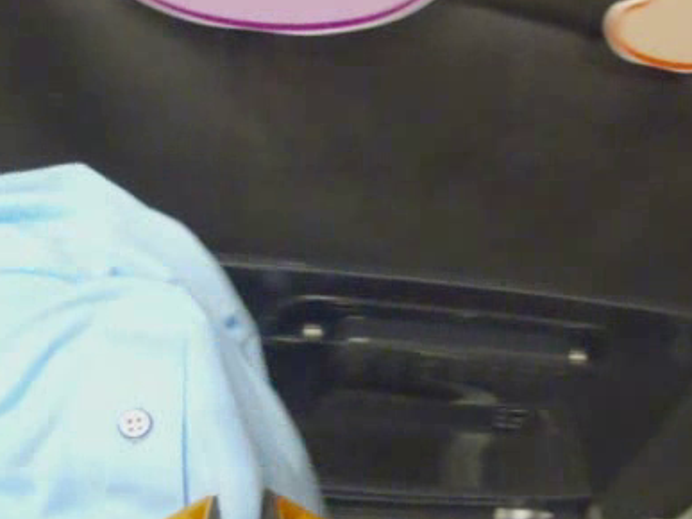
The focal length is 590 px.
The depth of the surface at [303, 330] is 11 inches.
The range from the camera to the surface at [163, 212] is 19 inches.
The distance between the lens and the surface at [183, 161] is 18 inches.
